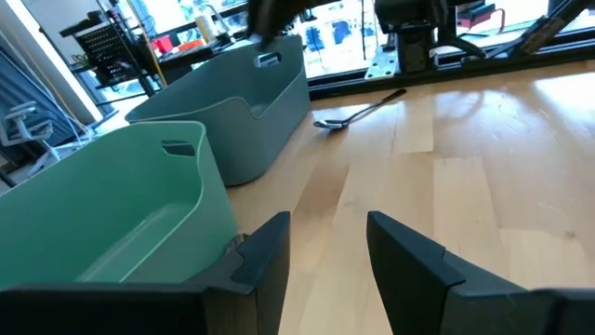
Input: Quick check: how far is the dark spoon near column 334, row 124 from the spot at column 388, row 263, in m?
Output: ~0.363 meters.
Input: Order the spot at column 89, row 39 and the dark spoon near column 334, row 124 by distance to the camera: which is closest?
Output: The dark spoon near column 334, row 124.
Input: What's the range from the camera to the spot at column 14, row 150, in m?
Output: ~3.370 meters.
Input: Which one is deeper in the image, the spot at column 190, row 259 or the spot at column 165, row 294?
Output: The spot at column 190, row 259.
Input: At what distance from the camera does the spot at column 284, row 118 appear, in m?
Output: ~0.431 meters.
Input: Taking 0.1 meters as the threshold, is the spot at column 42, row 261 beyond it from the camera? (yes/no)
Output: Yes.
Input: what depth is the spot at column 388, row 263 at
In m, please.
Output: ~0.086 meters.
